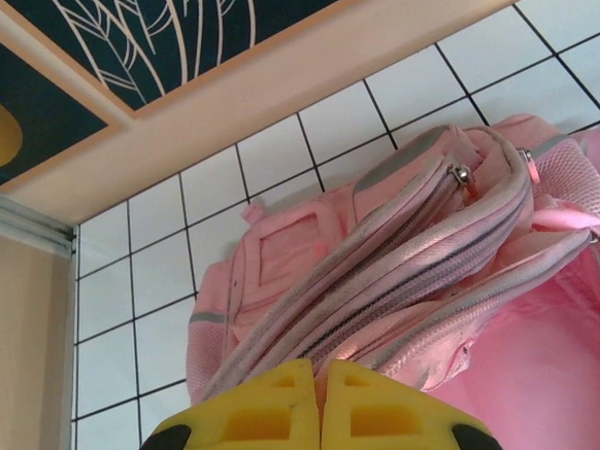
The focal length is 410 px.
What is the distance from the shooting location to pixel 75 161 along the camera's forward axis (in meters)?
0.576

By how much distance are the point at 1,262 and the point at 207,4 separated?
0.473m

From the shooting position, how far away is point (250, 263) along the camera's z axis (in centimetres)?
47.8

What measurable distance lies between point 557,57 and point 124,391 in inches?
25.42

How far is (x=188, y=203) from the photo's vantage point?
58.5cm

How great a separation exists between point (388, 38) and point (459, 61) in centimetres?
9.2

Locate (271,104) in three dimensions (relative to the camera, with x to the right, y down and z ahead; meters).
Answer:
(-0.039, -0.165, 0.561)

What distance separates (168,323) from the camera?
1.698 feet

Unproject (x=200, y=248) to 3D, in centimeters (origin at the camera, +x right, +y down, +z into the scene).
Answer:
(-13.2, 3.2, 54.4)

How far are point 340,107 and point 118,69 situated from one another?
0.274 m

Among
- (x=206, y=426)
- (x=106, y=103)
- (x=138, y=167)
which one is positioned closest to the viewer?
(x=206, y=426)

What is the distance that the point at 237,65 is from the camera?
19.74 inches

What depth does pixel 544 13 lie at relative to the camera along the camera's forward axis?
47.7 centimetres

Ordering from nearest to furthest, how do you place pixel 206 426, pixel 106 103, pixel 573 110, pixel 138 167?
pixel 206 426 → pixel 573 110 → pixel 106 103 → pixel 138 167

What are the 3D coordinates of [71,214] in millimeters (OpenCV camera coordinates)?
(-372, -17, 666)

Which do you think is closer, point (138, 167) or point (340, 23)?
point (340, 23)

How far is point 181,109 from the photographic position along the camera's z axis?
0.540 metres

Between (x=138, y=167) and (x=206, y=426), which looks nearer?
(x=206, y=426)

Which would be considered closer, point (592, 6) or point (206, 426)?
point (206, 426)

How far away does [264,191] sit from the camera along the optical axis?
54.0 centimetres

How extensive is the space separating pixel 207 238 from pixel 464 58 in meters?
0.396

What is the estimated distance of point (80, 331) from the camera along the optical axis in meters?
0.573

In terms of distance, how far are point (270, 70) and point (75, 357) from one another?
0.467 m
